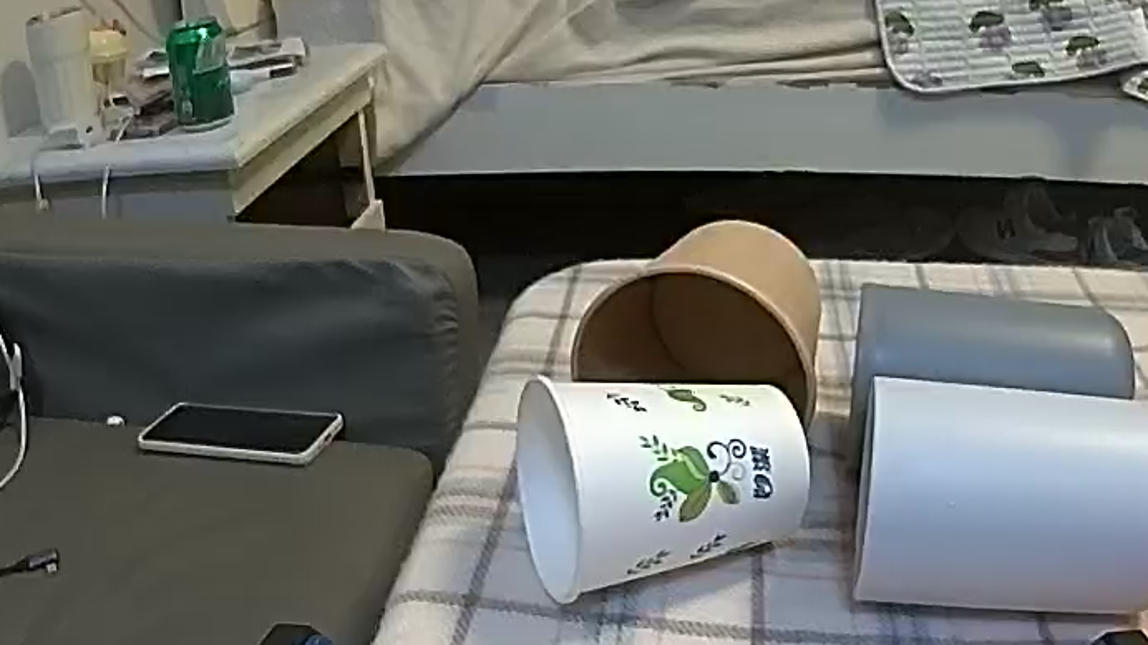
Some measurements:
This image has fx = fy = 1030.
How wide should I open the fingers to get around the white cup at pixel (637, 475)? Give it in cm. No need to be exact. 6
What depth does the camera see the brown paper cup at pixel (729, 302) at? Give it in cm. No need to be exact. 37
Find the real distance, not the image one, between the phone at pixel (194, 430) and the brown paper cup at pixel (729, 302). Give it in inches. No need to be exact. 23
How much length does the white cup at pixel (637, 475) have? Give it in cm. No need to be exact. 10
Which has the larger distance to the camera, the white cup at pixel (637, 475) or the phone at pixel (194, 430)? phone
